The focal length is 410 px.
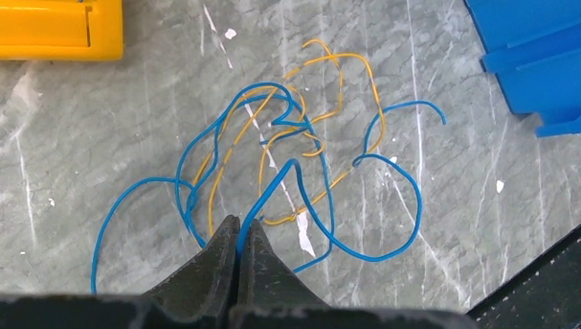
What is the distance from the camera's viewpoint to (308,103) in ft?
0.910

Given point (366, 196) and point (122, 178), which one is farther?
point (366, 196)

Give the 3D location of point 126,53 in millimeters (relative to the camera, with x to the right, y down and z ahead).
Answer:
(-94, -63, 231)

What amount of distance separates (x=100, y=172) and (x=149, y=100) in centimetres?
5.0

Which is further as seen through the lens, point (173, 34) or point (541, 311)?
point (541, 311)

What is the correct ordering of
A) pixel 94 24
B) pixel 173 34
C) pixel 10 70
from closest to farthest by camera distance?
pixel 94 24, pixel 10 70, pixel 173 34

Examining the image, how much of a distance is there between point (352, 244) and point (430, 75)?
0.141 meters

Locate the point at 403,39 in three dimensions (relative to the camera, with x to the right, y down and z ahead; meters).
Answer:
(0.082, -0.091, 0.312)

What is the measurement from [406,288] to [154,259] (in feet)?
0.591

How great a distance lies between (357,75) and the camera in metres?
0.294

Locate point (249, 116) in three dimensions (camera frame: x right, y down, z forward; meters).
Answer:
(-0.026, -0.030, 0.260)

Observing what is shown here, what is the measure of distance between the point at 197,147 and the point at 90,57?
77mm

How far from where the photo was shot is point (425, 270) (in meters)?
0.310

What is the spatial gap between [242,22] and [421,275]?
218 millimetres

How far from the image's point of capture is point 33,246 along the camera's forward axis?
20.6cm

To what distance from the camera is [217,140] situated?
250 mm

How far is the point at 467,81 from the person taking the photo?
0.336 meters

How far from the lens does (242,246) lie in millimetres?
112

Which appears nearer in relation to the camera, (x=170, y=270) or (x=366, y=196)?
(x=170, y=270)

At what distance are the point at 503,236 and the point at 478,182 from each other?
5.1 centimetres

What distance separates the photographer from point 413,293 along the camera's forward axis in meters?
0.305

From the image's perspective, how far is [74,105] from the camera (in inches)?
8.59

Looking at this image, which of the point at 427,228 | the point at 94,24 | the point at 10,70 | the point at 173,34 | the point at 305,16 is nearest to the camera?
the point at 94,24
